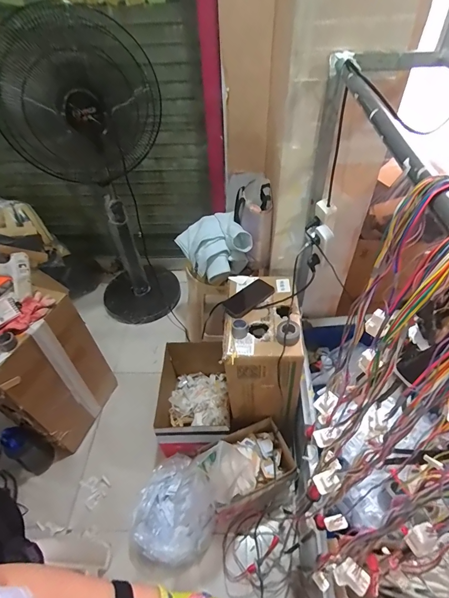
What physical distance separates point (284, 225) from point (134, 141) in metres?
0.711

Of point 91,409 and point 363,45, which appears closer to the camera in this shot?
point 363,45

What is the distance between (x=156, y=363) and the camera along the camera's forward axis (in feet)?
5.028

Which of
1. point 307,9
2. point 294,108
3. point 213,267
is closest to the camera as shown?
point 307,9

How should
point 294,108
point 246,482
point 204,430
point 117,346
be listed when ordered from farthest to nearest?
1. point 117,346
2. point 204,430
3. point 246,482
4. point 294,108

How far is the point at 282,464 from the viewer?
1.099 m

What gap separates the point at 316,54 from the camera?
0.739m

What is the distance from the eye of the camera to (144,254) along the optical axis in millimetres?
1873

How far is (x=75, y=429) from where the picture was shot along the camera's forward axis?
1.265 meters

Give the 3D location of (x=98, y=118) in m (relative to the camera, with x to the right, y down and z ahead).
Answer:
(-0.430, -0.615, 1.135)

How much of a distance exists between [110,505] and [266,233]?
1106 millimetres

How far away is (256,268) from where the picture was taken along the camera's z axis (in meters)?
1.309

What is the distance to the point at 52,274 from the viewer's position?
68.56 inches

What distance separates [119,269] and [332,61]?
165.0cm

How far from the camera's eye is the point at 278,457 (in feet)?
3.641

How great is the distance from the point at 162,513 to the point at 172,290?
1.226 metres

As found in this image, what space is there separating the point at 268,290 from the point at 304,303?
25.2 cm

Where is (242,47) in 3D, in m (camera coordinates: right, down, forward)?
(0.066, -0.910, 1.206)

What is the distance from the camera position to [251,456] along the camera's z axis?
1020 mm

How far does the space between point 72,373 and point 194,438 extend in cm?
47.5

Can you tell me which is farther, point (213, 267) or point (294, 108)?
point (213, 267)

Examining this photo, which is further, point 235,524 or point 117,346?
point 117,346

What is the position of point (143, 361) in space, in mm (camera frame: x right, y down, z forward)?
(-377, 289, 1546)
